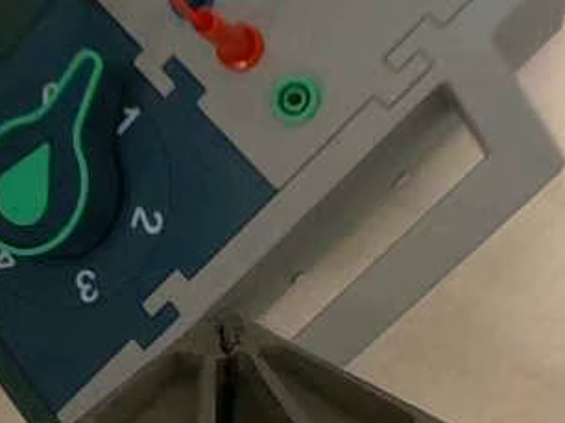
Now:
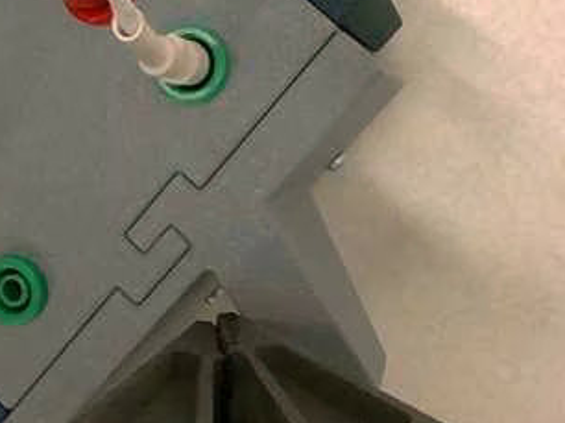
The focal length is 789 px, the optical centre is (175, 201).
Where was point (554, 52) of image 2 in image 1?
out of view
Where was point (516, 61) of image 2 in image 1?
out of view
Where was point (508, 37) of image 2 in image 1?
out of view
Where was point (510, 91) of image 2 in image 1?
out of view
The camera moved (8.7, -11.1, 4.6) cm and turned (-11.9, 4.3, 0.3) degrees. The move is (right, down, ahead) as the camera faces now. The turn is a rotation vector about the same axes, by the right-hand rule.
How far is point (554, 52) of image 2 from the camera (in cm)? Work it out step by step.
Same point in image 1: out of view, so can't triangulate
Estimated depth ≈ 21.0 cm
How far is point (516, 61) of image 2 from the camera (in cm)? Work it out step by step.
Same point in image 1: out of view, so can't triangulate
Estimated depth ≈ 21.3 cm
